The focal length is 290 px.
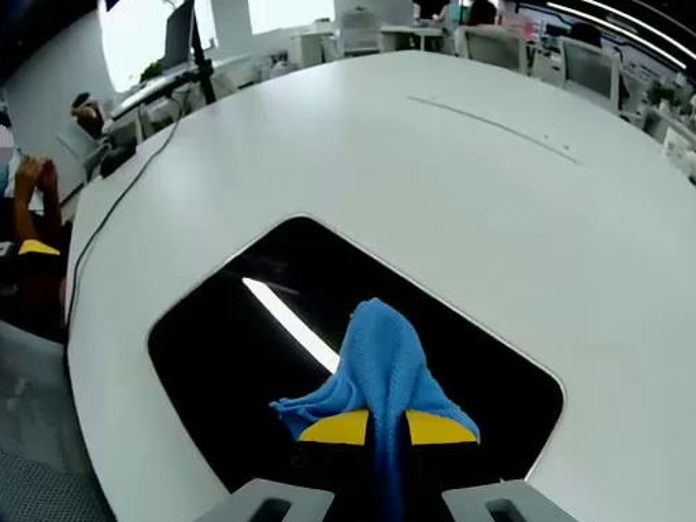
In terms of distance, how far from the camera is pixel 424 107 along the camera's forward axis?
38.5 centimetres

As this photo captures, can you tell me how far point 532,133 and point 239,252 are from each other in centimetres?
40.0

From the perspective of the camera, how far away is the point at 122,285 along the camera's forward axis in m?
0.21

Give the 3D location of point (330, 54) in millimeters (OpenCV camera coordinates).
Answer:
(-305, -2919, 3335)

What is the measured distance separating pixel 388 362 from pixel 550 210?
208mm

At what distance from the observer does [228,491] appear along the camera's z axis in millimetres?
98

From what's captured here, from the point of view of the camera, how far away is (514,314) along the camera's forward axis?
15.1 centimetres

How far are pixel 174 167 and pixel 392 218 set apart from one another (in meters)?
0.33

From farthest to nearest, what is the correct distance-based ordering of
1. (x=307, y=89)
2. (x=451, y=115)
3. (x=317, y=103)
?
(x=307, y=89), (x=317, y=103), (x=451, y=115)

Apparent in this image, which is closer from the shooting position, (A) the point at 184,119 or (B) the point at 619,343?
(B) the point at 619,343

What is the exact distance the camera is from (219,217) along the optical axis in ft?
0.80

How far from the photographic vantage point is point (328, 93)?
1.546 ft

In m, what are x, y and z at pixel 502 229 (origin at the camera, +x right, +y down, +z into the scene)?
(0.116, -0.026, 0.199)

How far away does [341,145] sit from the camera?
0.31 meters

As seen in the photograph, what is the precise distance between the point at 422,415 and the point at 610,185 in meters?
0.36

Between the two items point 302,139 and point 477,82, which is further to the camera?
point 477,82

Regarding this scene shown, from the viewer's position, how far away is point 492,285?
0.544 feet

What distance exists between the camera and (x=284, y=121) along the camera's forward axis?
38.9 cm

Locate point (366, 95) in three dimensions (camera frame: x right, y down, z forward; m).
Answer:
(0.026, -0.287, 0.442)

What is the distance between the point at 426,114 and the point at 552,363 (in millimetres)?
357

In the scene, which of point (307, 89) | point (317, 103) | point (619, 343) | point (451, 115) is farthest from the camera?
point (307, 89)

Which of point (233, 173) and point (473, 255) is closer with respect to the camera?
point (473, 255)

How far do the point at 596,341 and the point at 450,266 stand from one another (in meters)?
0.11
